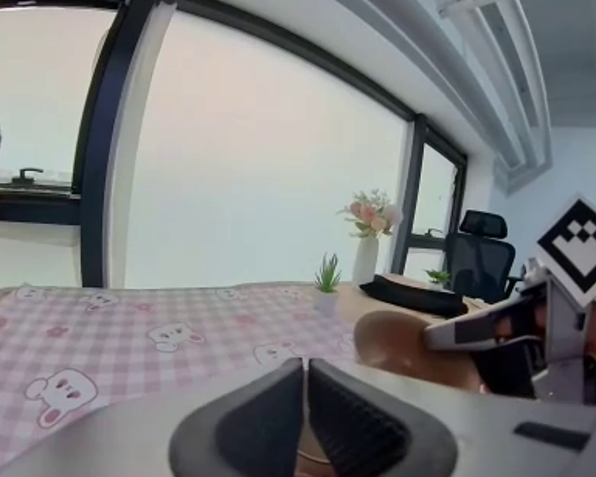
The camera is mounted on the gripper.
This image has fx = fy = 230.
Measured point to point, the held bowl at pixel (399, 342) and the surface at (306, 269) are 104 cm apart.
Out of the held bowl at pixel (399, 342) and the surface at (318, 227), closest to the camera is the held bowl at pixel (399, 342).
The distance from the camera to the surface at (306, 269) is 124 cm.
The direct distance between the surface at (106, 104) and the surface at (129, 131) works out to 15 cm.
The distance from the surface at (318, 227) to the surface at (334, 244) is 16 cm.
